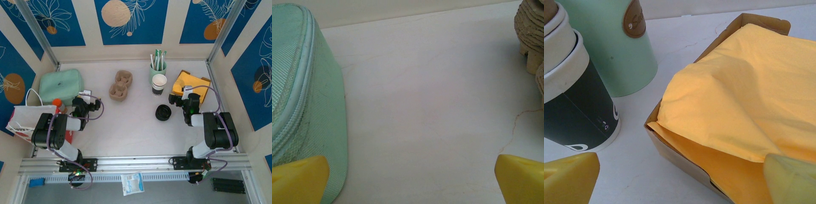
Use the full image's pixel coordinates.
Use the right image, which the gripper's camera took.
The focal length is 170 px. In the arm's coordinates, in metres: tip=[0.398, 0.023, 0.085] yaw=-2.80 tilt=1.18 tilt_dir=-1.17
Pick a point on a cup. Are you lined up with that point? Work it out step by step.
Cup: pixel (573, 106)
Spot straight below the gripper: (691, 191)
Offset right in the picture ≈ -0.090 m
Offset up in the picture ≈ 0.049 m
Picture right, in the arm's axes = (cos(yaw), sin(yaw)) = (cos(-2.80), sin(-2.80)) = (-0.942, -0.335)
Picture up, in the arm's axes = (-sin(yaw), cos(yaw)) = (0.335, -0.942)
Move = offset right · picture right + offset up · picture up = -0.090 · (-0.942, -0.335) + 0.049 · (0.335, -0.942) = (0.101, -0.016) m
Target = tip + move = (0.398, 0.023) + (0.101, -0.016) = (0.499, 0.007) m
Distance to move = √(0.101² + (-0.016)²) = 0.102 m
Lined up (within 0.02 m)? 0.102 ≥ 0.02, so no
